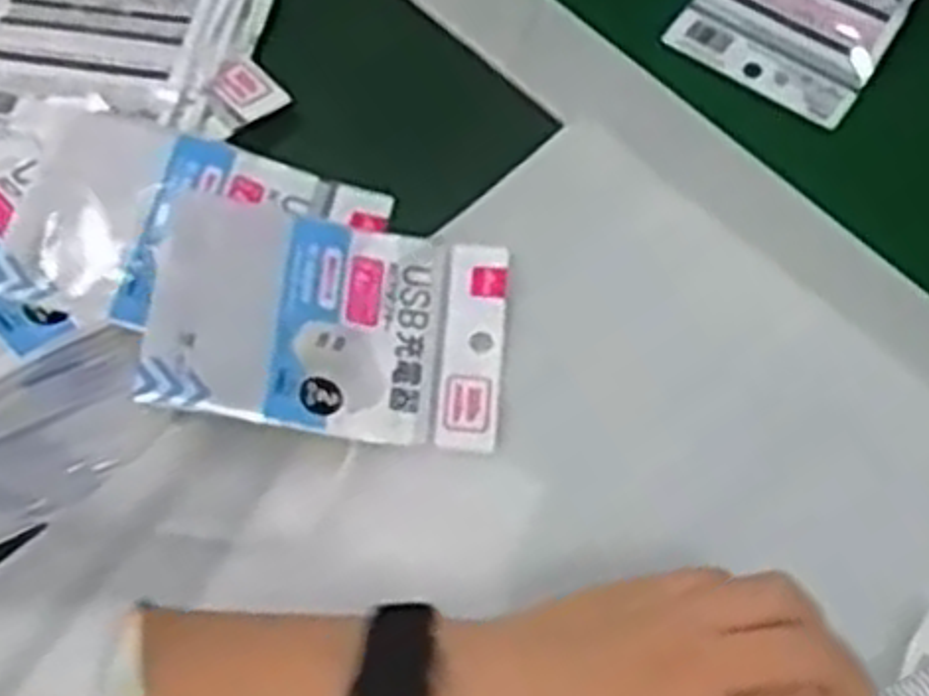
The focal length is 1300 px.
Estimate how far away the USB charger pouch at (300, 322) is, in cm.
53.3
